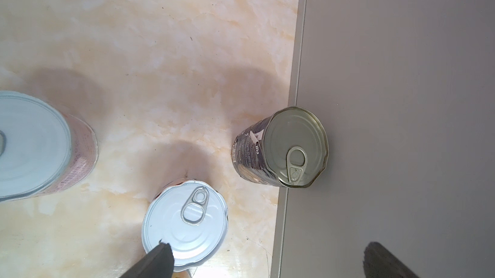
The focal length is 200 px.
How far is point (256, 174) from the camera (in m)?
0.215
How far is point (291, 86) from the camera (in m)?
0.323
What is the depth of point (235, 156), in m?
0.252
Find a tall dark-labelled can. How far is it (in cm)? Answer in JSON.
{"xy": [280, 151], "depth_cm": 18.6}
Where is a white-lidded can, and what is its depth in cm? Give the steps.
Pixel: (35, 145)
Endpoints: (35, 98), (35, 195)
Span in the image = 195 - 98 = 97 px
Physical span ≈ 6.8 cm
Distance = focal length · physical span / span in the image = 200 · 6.8 / 97 = 14.0 cm
